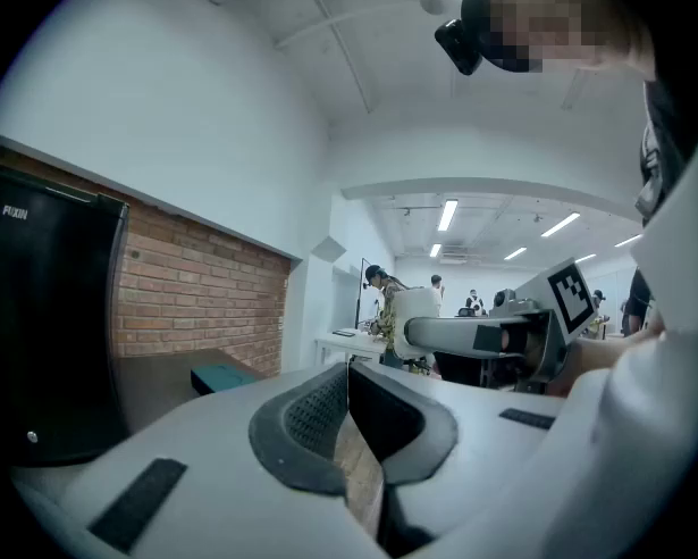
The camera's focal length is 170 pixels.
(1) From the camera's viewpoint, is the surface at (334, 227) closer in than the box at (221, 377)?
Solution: no
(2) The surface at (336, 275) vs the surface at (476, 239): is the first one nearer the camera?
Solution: yes
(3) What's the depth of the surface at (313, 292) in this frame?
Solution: ~1.44 m
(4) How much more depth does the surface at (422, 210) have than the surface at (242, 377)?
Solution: ~2.82 m
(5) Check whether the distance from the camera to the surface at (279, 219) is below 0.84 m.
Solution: no
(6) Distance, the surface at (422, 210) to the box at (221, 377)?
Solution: ~3.90 m
